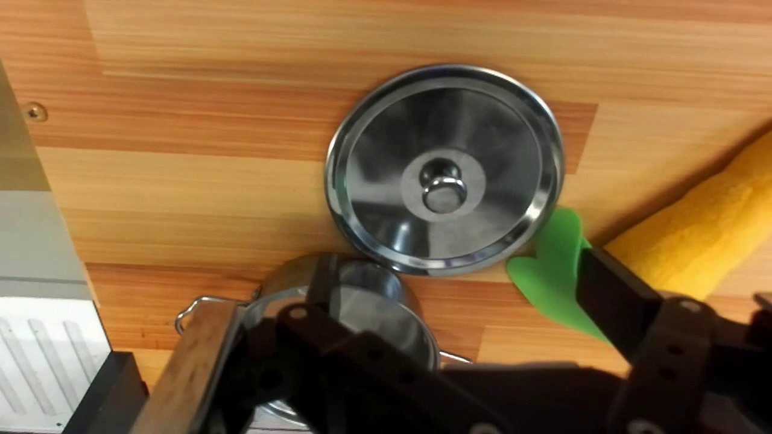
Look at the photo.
Q1. the lid at x=443, y=170, width
Tell me briefly.
A1. Close to 98 mm.

Q2. i need the depth for the silver pot at x=379, y=309
Tell me briefly.
A2. It's 196 mm away.

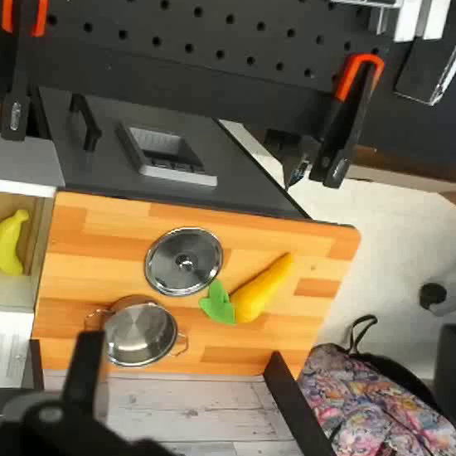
Q3. i need the depth for the silver pot at x=140, y=325
Tell me briefly.
A3. It's 753 mm away.

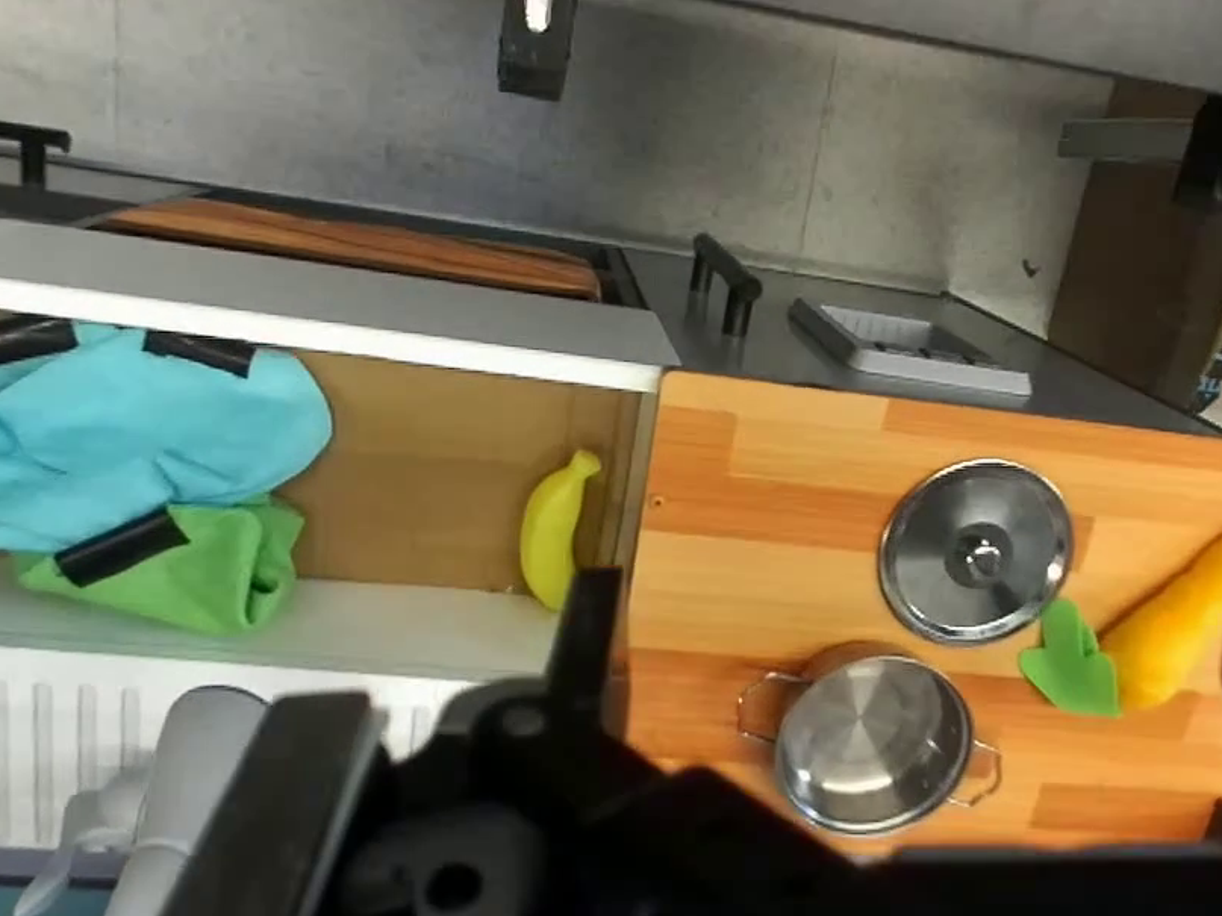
Q4. i need the depth for the silver pot at x=875, y=742
Tell me briefly.
A4. It's 558 mm away.

